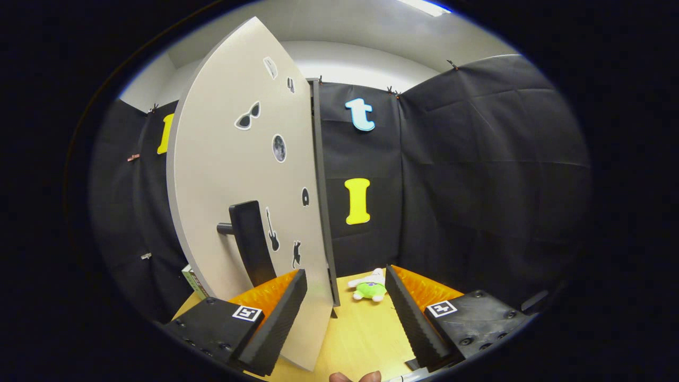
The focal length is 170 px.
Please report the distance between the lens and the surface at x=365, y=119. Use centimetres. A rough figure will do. 94 centimetres
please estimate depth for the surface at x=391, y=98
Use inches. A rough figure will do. 39 inches
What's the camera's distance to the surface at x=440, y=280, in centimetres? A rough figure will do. 76 centimetres
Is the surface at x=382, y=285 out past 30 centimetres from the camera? Yes
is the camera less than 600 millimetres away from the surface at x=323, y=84 No
